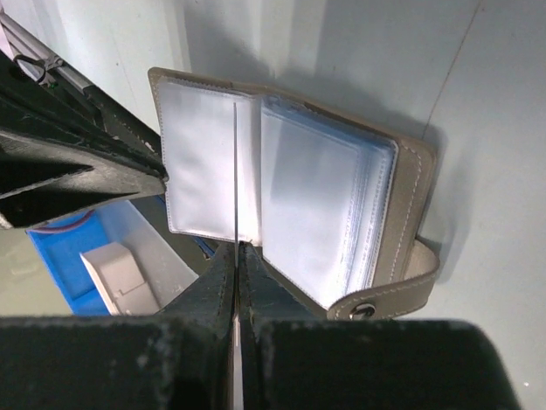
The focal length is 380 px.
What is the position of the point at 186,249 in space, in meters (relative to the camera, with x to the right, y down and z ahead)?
(-0.084, 0.043, 0.355)

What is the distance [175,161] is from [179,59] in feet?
0.217

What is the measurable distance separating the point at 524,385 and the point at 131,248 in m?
0.512

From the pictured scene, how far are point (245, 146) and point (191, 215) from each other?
6.0cm

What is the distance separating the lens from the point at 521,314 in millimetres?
133

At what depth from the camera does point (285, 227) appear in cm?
19.3

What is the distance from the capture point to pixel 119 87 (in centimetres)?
32.0

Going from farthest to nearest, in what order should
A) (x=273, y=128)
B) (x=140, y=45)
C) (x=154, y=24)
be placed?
(x=140, y=45)
(x=154, y=24)
(x=273, y=128)

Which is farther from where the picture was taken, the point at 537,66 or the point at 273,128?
the point at 273,128

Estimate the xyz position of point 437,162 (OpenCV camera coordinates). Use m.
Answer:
(0.055, -0.014, 0.131)

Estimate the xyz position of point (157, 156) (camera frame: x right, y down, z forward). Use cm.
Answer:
(-9.9, -4.1, 31.5)

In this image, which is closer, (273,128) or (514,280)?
(514,280)

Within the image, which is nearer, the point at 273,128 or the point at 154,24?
the point at 273,128

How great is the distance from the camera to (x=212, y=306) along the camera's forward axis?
8.2cm

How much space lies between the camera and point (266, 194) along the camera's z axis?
7.55 inches

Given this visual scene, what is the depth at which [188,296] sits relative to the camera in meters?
0.089

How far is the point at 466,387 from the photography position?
3.2 cm

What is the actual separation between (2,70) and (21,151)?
35 millimetres

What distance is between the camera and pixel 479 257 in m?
0.135

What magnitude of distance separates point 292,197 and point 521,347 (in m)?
0.103

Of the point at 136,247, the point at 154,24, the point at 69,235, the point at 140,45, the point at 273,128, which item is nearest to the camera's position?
the point at 273,128

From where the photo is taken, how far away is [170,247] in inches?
15.50

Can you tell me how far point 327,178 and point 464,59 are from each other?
0.215 feet
